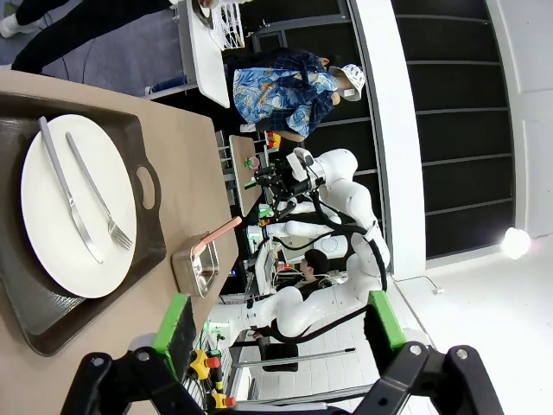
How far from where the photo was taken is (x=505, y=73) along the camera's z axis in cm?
408.2

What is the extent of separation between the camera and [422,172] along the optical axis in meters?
4.706

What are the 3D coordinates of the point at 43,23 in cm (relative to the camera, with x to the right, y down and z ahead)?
(-115.2, -93.7, 104.1)

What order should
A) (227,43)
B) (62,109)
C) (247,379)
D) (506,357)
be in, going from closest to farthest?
(62,109) → (247,379) → (227,43) → (506,357)

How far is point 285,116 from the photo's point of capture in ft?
6.439

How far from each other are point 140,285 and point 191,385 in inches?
22.97

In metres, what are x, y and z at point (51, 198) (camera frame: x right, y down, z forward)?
(-0.272, -0.017, 0.314)

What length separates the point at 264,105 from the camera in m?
1.931

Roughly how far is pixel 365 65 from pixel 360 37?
454 mm

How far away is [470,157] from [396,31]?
2.428 meters

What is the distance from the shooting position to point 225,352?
1299mm

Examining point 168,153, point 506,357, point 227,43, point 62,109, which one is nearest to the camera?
point 62,109

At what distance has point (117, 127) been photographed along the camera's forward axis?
1.685 ft

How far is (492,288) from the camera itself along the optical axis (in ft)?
12.693

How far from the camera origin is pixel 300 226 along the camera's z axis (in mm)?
2280

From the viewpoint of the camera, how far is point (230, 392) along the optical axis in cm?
124.5

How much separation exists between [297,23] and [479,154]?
3721mm

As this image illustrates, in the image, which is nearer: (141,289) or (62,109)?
(62,109)

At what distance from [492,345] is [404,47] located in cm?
436.1

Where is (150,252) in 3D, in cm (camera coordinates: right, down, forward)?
(-24.1, 7.7, 57.3)

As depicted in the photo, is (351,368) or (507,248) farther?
(351,368)

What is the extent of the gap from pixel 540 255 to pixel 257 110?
5.559 metres

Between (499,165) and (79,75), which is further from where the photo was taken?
(499,165)
